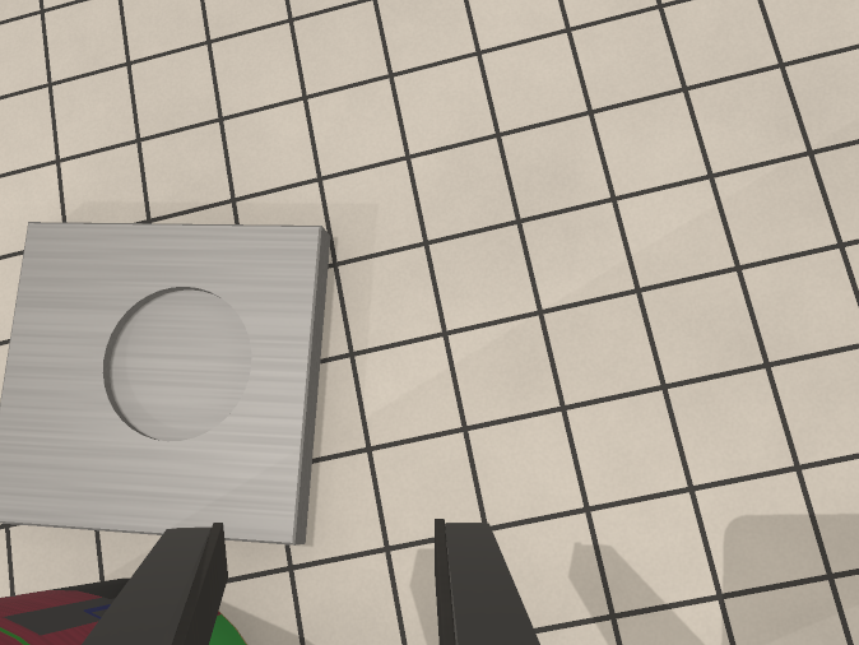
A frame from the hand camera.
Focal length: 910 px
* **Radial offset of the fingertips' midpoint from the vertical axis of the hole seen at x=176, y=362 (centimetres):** 6.6
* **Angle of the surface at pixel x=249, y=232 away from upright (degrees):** 87
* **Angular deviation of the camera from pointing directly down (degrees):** 14
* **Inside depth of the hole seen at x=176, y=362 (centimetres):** 0.3
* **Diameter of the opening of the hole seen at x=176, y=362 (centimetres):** 3.5
